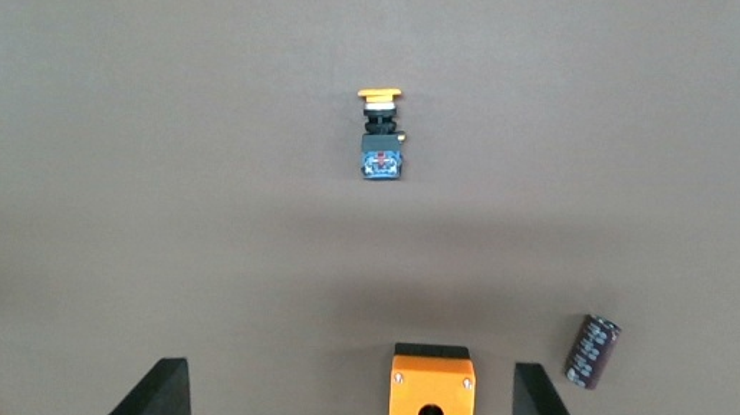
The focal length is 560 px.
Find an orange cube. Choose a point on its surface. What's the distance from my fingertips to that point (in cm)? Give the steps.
Where the fingertips would meet: pixel (356, 376), depth ~ 16.4 cm
Orange cube: pixel (431, 402), depth ~ 47.3 cm
Ahead = object depth - fingertip depth = 47.3 - 16.4 = 30.9 cm
Right of the fingertips ~ 4.4 cm
Down from the fingertips ~ 13.5 cm
Distance = sqrt(ahead**2 + right**2 + down**2) = sqrt(30.9**2 + 4.4**2 + 13.5**2) = 34.0 cm
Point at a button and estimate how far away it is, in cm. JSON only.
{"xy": [382, 137], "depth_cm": 49.1}
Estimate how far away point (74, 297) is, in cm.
54.6
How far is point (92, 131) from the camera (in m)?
0.529
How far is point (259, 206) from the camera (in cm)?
52.8
